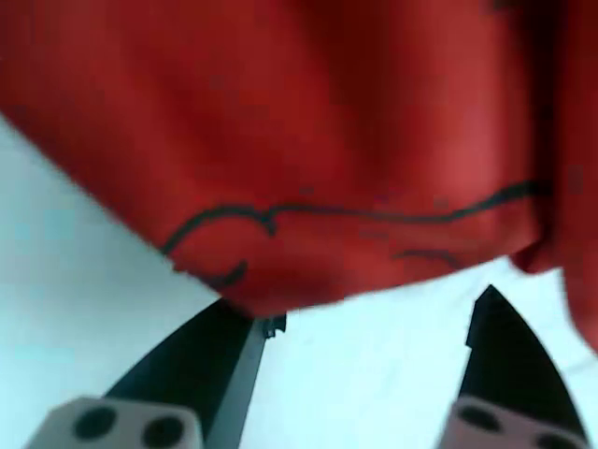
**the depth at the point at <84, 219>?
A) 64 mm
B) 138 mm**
B) 138 mm

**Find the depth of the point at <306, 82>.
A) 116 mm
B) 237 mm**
A) 116 mm

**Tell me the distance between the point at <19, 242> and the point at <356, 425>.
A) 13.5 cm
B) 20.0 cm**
A) 13.5 cm

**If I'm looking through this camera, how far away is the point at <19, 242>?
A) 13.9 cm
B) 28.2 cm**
A) 13.9 cm

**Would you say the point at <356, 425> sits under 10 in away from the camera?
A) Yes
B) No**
A) Yes

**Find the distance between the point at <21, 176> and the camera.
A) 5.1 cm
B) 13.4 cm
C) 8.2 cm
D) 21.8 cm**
B) 13.4 cm

